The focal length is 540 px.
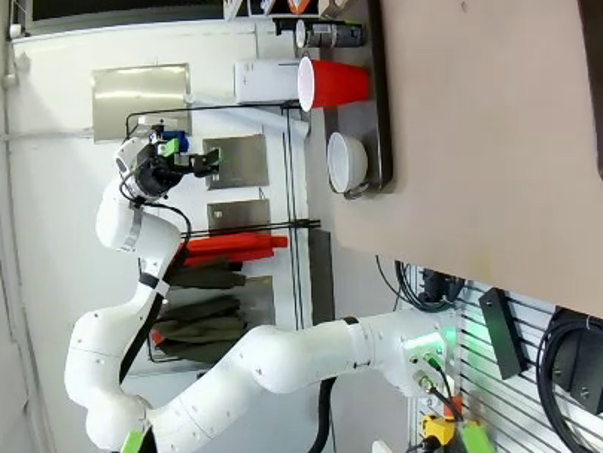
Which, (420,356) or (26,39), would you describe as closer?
(420,356)

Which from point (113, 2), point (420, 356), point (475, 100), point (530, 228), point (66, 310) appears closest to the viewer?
point (530, 228)

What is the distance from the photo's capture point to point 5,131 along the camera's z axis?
4.047 m

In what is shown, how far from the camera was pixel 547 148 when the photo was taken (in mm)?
517

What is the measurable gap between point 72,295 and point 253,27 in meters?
2.800

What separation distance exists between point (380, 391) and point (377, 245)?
234.8 cm

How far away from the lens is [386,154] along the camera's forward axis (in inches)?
34.60

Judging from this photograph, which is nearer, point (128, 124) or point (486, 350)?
point (486, 350)

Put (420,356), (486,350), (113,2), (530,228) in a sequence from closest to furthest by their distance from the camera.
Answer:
(530,228) → (486,350) → (420,356) → (113,2)

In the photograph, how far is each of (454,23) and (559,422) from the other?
0.579m

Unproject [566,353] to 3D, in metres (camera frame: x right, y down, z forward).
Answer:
(0.372, 0.170, 0.679)

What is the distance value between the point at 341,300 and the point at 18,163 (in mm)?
2896

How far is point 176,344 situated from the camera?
3.960 metres

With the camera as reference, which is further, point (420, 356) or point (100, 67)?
point (100, 67)

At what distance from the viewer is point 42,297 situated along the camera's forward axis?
3995mm

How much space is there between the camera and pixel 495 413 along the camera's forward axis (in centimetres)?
87.6

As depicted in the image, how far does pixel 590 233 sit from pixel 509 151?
0.501 feet

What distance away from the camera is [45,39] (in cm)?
421.3

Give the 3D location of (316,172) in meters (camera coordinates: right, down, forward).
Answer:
(0.126, -0.460, 4.542)

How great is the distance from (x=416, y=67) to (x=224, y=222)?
3806 millimetres

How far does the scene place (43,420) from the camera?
3855 millimetres

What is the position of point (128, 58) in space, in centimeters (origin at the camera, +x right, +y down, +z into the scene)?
(-147.4, -147.4, 437.5)

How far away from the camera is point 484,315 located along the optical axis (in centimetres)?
87.4
